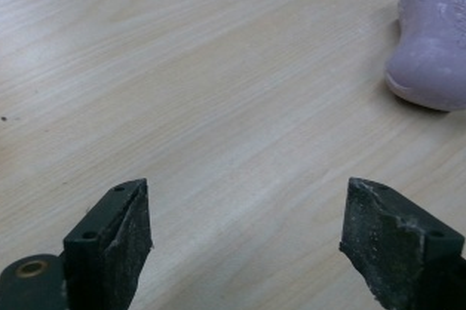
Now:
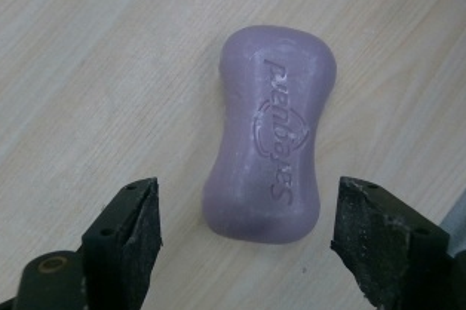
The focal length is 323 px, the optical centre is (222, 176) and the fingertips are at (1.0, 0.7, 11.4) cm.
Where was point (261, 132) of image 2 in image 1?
[445, 13]
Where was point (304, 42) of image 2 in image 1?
out of view
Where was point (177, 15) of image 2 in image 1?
out of view
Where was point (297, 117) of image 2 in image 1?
out of view
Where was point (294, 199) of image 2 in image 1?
out of view
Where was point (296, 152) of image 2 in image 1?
out of view
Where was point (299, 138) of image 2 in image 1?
out of view
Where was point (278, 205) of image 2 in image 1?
[465, 52]
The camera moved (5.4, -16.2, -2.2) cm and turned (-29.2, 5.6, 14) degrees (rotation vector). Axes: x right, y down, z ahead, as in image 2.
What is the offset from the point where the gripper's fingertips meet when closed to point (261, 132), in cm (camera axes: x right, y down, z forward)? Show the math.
Same point in image 1: (445, 13)
Lens distortion: small
Without the rotation = (445, 13) rotated by (29.2, -5.6, -14) degrees = (428, -364)
Shift in y = -364 - 132 = -496 px
Pixels from centre = -364 - 176 = -540 px
Depth = (focal length * move down - pixels from centre * move ahead) / shift = (323 * (-16.2) - (-540) * (-2.2)) / (-496) = (-5232.6 - 1188) / (-496) = -6420.6 / (-496) = 12.9 cm
Right of the camera = (x - centre x) * depth / focal length = (261 - 222) * 12.9 / 323 = 1.6 cm
Down from the camera = (y - centre y) * depth / focal length = (132 - 176) * 12.9 / 323 = -1.8 cm
Offset = (right, down, depth) - fingertips = (1.6, -1.8, 12.9) - (1.0, 0.7, 11.4) = (0.6, -2.5, 1.5) cm
Is that point where the fingertips would close? no
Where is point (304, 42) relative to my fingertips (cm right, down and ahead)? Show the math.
Same point in image 1: out of view, so can't triangulate
Depth ≈ 13.0 cm
Right of the camera = (x - centre x) * depth / focal length = (304 - 222) * 13.0 / 323 = 3.3 cm
Down from the camera = (y - centre y) * depth / focal length = (42 - 176) * 13.0 / 323 = -5.4 cm
Offset = (right, down, depth) - fingertips = (3.3, -5.4, 13.0) - (1.0, 0.7, 11.4) = (2.3, -6.1, 1.6) cm
Is that point where the fingertips would close? no
